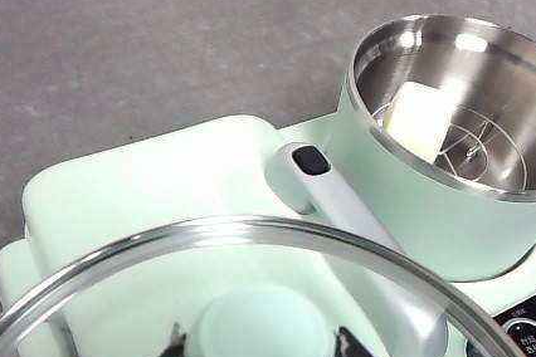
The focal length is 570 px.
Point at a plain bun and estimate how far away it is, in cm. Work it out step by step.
Pixel: (417, 120)
Edge pixels: (391, 104), (447, 132)
Size in the image = √((447 − 391)² + (132 − 104)²) = 63 px
Physical size ≈ 3.9 cm
Depth = focal length × physical size / size in the image = 570 × 3.9 / 63 = 35.3 cm
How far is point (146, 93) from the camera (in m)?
0.509
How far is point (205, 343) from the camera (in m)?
0.101
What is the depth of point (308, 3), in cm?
63.0
